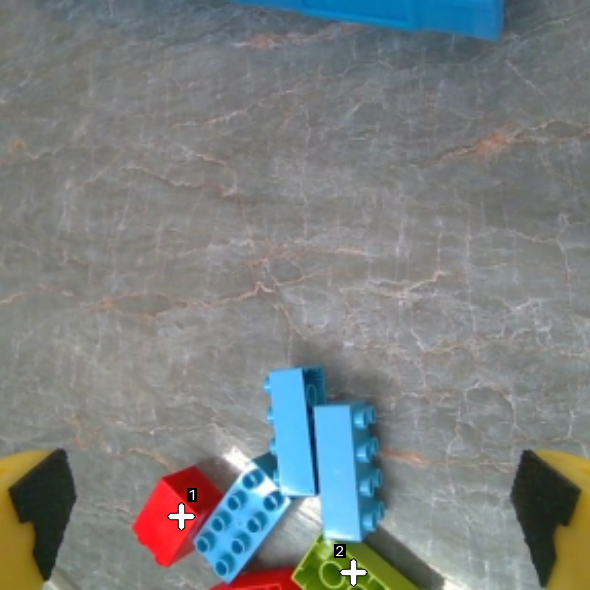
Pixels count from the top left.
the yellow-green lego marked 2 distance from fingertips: 7.2 inches
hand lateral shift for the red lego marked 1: left by 2.4 inches
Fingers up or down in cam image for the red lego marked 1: down
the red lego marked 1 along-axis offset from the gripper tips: 4.5 inches
